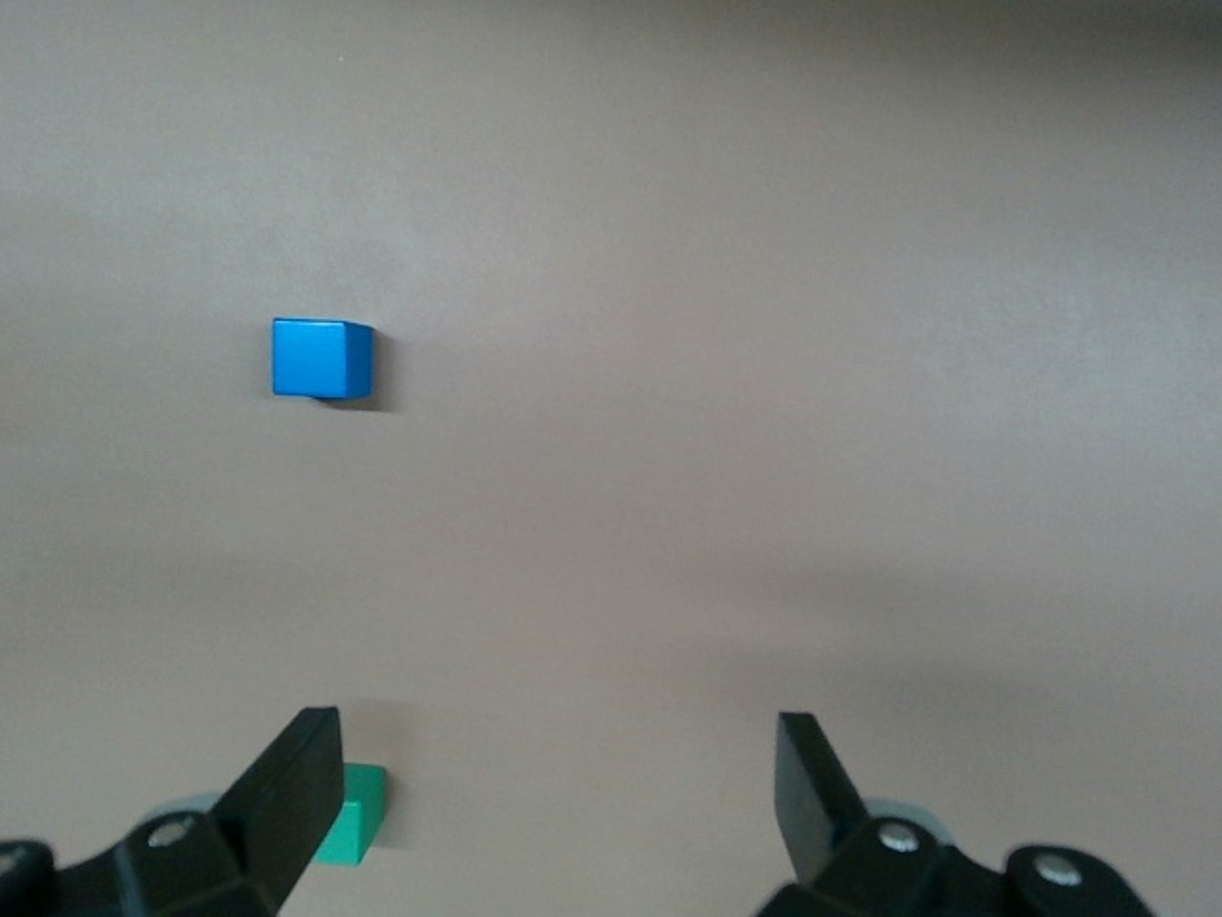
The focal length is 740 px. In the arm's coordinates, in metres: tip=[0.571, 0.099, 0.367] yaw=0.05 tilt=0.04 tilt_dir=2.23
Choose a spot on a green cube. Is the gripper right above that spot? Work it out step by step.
Green cube: pixel (358, 820)
Going straight down, the gripper lands at: (608, 501)
Gap right in the image ~ -0.178 m
Gap up in the image ~ -0.219 m
Image right, in the arm's axes = (cos(yaw), sin(yaw)) = (cos(0.05), sin(0.05)) = (0.999, 0.050)
Image up, in the arm's axes = (-sin(yaw), cos(yaw)) = (-0.050, 0.999)
Move = gap right * image right + gap up * image up = -0.178 * (0.999, 0.050) + (-0.219) * (-0.050, 0.999) = (-0.167, -0.228) m
New position = tip + move = (0.571, 0.099) + (-0.167, -0.228) = (0.404, -0.129) m
Length of the move = sqrt((-0.167)**2 + (-0.228)**2) = 0.283 m
Lined up (within 0.02 m)? 0.283 >= 0.02, so no
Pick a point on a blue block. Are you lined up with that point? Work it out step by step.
Blue block: pixel (319, 354)
Going straight down, the gripper lands at: (608, 501)
Gap right in the image ~ -0.187 m
Gap up in the image ~ 0.105 m
Image right, in the arm's axes = (cos(yaw), sin(yaw)) = (cos(0.05), sin(0.05)) = (0.999, 0.050)
Image up, in the arm's axes = (-sin(yaw), cos(yaw)) = (-0.050, 0.999)
Move = gap right * image right + gap up * image up = -0.187 * (0.999, 0.050) + 0.105 * (-0.050, 0.999) = (-0.192, 0.096) m
New position = tip + move = (0.571, 0.099) + (-0.192, 0.096) = (0.379, 0.195) m
Length of the move = sqrt((-0.192)**2 + 0.096**2) = 0.215 m
Lined up (within 0.02 m)? 0.215 >= 0.02, so no
